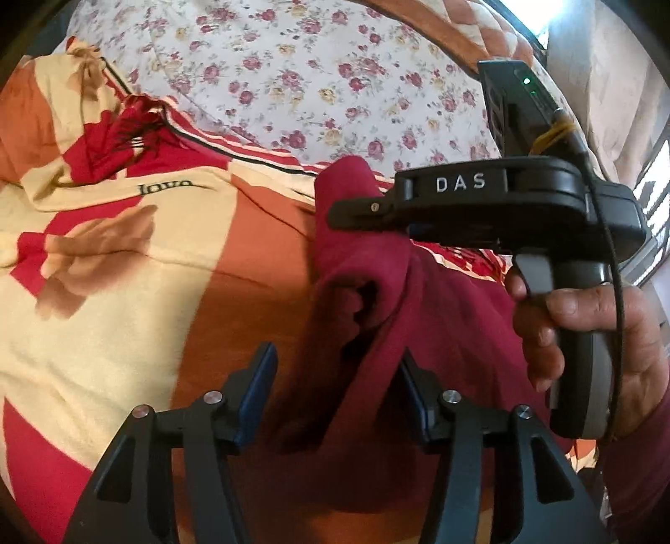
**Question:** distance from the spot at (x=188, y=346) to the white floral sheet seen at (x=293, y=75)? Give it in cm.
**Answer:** About 35.0 centimeters.

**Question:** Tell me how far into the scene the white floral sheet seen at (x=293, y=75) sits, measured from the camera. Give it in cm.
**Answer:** That's 26.7 centimeters.

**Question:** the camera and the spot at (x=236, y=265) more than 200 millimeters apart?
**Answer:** no

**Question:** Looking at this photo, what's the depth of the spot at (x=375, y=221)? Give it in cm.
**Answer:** Roughly 13.7 centimeters from the viewpoint.

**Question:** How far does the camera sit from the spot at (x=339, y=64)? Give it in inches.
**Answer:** Depth: 10.7 inches.

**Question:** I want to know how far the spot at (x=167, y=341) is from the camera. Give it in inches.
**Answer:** The spot at (x=167, y=341) sits about 4.5 inches away.

